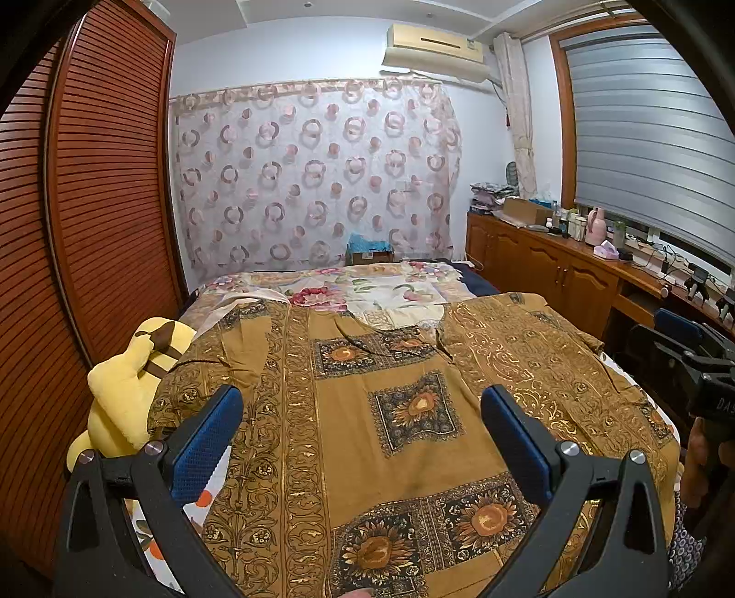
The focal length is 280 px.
How much further away from here is the floral bedspread seen at column 367, row 289 than point column 358, row 496? 107 cm
Find out if the yellow plush toy seen at column 128, row 382 is farther than 30 cm from the camera
(yes/no) Yes
distance camera point column 316, row 163 184 cm
